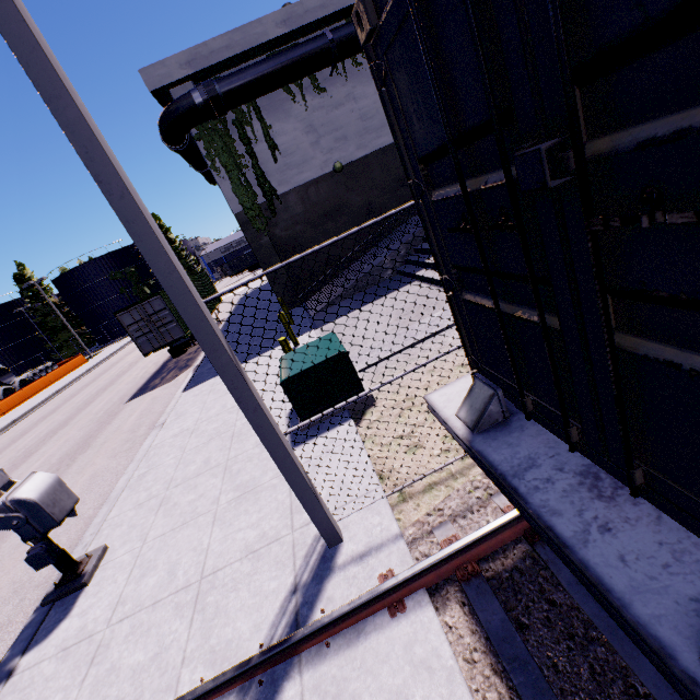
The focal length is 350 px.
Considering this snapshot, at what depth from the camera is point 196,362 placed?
54.3ft

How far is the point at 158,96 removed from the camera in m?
13.9

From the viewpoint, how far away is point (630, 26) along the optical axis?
868 millimetres

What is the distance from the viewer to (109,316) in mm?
57031

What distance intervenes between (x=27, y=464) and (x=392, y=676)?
16494 millimetres

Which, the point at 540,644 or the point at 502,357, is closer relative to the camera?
the point at 502,357

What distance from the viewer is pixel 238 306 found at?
2717 centimetres

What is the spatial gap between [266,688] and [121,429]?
38.7 ft

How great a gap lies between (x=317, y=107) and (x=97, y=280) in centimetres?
5508

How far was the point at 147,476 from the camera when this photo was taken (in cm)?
750

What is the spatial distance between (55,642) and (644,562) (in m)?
6.39

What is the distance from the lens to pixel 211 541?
4848 mm

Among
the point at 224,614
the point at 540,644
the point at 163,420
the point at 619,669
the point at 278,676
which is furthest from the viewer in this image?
the point at 163,420

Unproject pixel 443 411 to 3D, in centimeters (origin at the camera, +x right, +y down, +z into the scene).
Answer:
(75, 50, 282)

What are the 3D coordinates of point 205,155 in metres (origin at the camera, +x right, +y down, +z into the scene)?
(-6.08, -8.14, 14.67)

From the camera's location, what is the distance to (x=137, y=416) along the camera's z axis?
1291 centimetres

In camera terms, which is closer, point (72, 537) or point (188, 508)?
point (188, 508)

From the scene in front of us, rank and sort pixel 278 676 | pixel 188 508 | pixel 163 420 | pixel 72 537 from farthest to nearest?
pixel 163 420 → pixel 72 537 → pixel 188 508 → pixel 278 676

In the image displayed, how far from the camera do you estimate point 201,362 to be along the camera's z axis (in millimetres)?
15133

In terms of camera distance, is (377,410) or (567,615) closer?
(567,615)

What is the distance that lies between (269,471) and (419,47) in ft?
18.4

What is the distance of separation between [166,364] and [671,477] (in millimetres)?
21536

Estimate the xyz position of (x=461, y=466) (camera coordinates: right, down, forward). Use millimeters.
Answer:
(1396, 1465, 4402)
